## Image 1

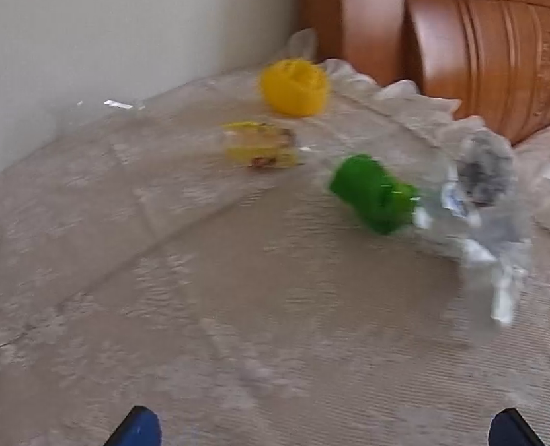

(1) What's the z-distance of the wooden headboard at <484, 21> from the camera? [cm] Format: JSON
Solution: {"result_cm": 68.0}
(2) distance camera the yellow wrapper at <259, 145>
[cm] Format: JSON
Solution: {"result_cm": 35.7}
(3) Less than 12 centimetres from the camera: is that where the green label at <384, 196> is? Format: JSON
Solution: {"result": false}
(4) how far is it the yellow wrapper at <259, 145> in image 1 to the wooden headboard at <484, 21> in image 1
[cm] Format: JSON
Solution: {"result_cm": 63.8}
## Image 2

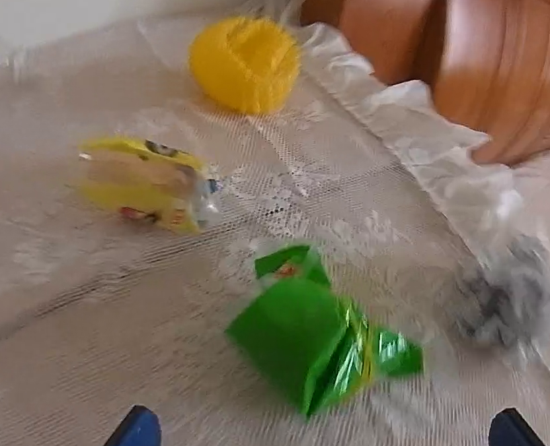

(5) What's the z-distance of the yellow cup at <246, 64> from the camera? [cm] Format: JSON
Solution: {"result_cm": 26.6}
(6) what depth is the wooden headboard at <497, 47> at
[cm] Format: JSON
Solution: {"result_cm": 48.6}
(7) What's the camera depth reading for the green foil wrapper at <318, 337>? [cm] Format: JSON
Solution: {"result_cm": 14.1}
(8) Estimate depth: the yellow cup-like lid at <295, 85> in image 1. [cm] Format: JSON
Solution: {"result_cm": 42.0}
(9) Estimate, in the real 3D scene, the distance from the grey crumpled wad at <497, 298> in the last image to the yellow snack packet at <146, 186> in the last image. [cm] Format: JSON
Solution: {"result_cm": 18.7}
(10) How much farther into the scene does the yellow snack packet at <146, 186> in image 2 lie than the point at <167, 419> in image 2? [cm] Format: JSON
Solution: {"result_cm": 3.7}
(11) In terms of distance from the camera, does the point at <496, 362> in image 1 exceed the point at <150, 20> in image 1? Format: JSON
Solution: {"result": false}
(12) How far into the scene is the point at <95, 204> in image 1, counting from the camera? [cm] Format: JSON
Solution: {"result_cm": 35.7}
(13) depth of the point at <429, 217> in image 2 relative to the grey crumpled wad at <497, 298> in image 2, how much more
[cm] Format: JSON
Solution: {"result_cm": 6.7}
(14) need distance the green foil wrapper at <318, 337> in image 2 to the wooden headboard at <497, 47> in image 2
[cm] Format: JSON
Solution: {"result_cm": 54.6}
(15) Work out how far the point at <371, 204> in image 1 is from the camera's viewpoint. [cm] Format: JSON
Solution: {"result_cm": 28.8}
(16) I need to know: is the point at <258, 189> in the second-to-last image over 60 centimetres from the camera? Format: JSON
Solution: {"result": false}
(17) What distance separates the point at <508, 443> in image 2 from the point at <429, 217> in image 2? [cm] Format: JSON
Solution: {"result_cm": 19.0}
